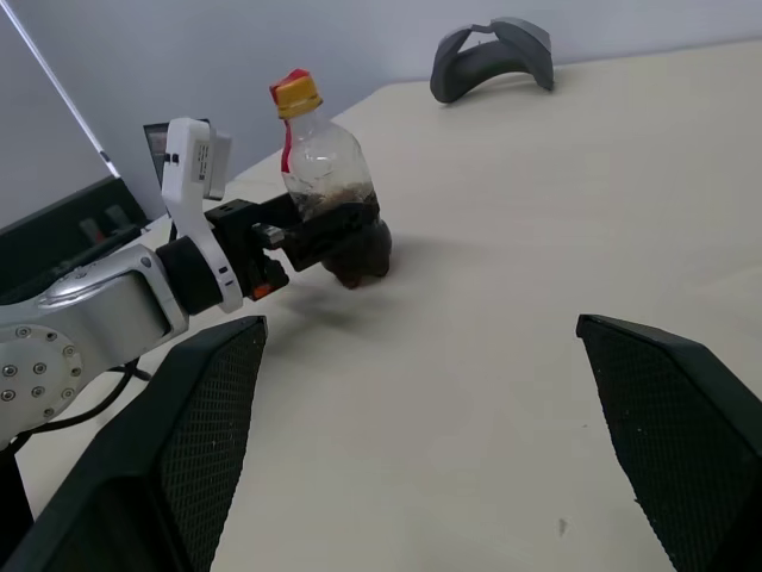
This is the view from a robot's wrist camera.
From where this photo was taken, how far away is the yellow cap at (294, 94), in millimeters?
I'd say 298 millimeters.
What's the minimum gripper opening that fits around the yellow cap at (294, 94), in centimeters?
It's about 2.7 centimeters across.
